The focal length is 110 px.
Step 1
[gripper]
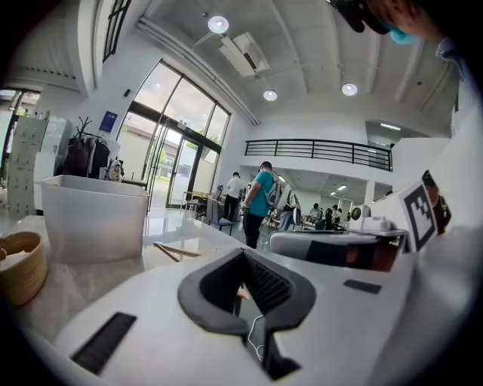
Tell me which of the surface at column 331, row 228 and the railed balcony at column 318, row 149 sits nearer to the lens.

the surface at column 331, row 228

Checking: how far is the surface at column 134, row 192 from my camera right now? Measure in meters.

0.41 m

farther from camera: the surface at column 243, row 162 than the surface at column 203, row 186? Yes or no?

yes

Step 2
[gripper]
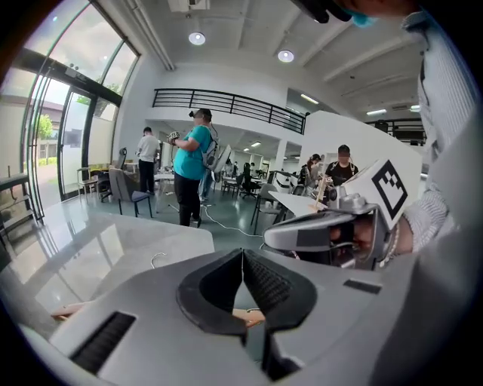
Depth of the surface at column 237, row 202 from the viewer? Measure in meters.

3.28 m

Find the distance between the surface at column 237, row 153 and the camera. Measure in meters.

6.73 m

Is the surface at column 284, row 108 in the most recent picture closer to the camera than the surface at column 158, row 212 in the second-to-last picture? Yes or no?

no

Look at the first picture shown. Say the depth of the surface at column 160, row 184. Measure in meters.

3.11 m

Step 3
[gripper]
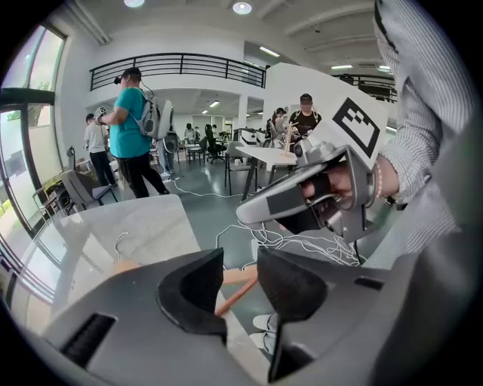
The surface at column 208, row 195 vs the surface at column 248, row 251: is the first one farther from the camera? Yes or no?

yes

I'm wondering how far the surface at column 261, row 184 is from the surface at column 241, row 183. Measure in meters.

0.40 m

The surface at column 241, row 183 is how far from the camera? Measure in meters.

2.27 m

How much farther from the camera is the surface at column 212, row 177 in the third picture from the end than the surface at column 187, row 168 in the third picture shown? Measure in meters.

1.91 m

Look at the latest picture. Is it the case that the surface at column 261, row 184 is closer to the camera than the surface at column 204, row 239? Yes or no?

no

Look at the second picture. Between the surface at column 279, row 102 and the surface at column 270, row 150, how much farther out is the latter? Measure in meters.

2.38 m

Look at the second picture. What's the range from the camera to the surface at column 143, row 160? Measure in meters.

2.22 m

